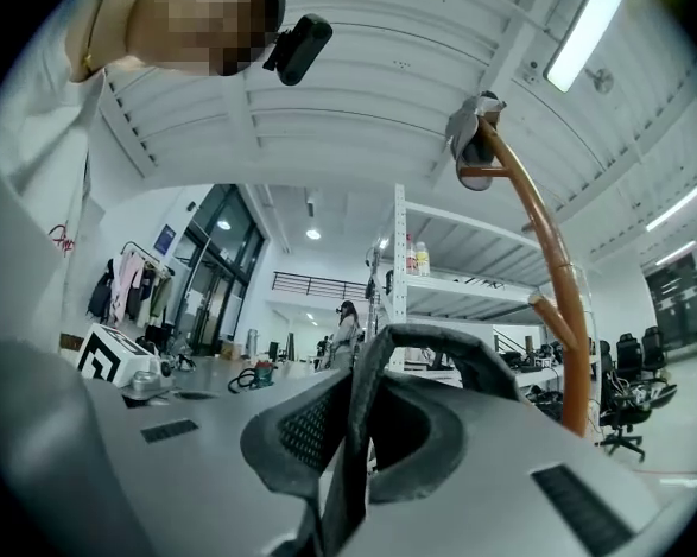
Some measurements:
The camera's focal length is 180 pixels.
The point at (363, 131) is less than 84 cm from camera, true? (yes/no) no
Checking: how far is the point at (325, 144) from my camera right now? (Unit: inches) 59.2 in
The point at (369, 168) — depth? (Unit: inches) 64.2 in
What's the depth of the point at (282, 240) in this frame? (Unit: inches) 246.8 in
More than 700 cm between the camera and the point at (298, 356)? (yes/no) no
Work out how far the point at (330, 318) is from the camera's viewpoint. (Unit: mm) 5864 mm
